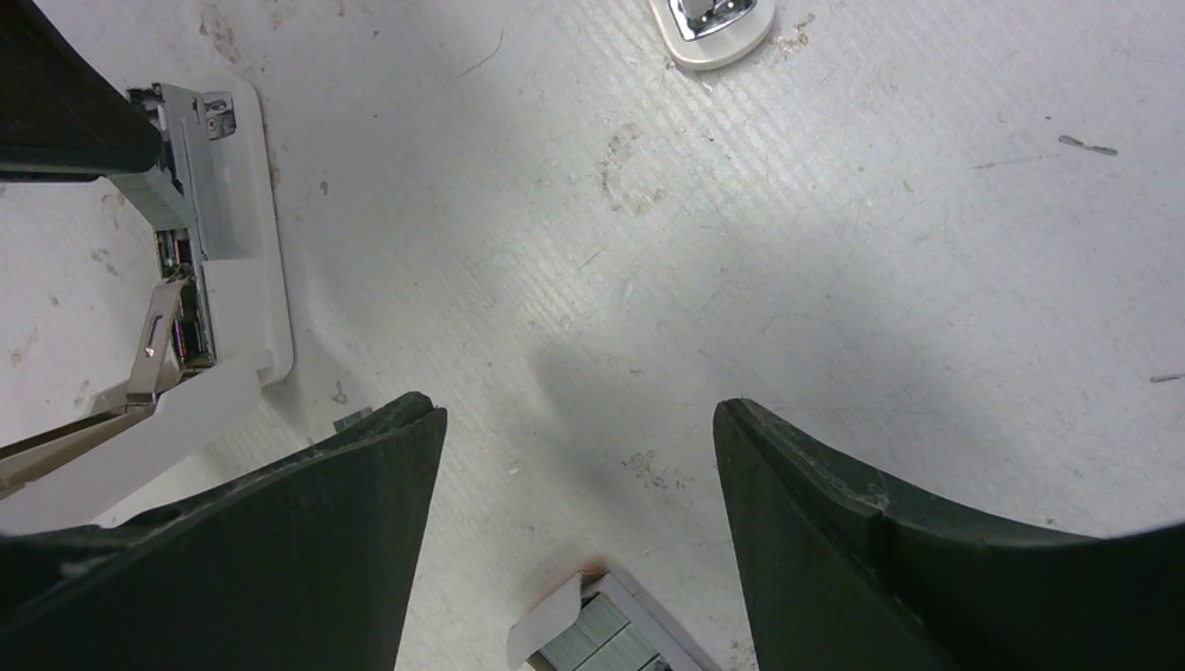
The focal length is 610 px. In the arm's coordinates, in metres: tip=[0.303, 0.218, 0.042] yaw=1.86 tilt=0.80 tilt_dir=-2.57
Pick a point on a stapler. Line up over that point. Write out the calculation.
Stapler: pixel (210, 224)
Going straight down, the gripper lands at: (611, 381)
Error right in the picture ~ -0.123 m
Error up in the picture ~ 0.048 m
Picture right, in the arm's axes = (cos(yaw), sin(yaw)) = (cos(1.86), sin(1.86)) = (-0.285, 0.958)
Picture up, in the arm's axes = (-sin(yaw), cos(yaw)) = (-0.958, -0.285)
Move = error right * picture right + error up * picture up = -0.123 * (-0.285, 0.958) + 0.048 * (-0.958, -0.285) = (-0.011, -0.132) m
Target = tip + move = (0.303, 0.218) + (-0.011, -0.132) = (0.292, 0.086) m
Length of the move = sqrt((-0.011)**2 + (-0.132)**2) = 0.132 m
Lined up before moving (within 0.02 m)? 0.132 >= 0.02, so no
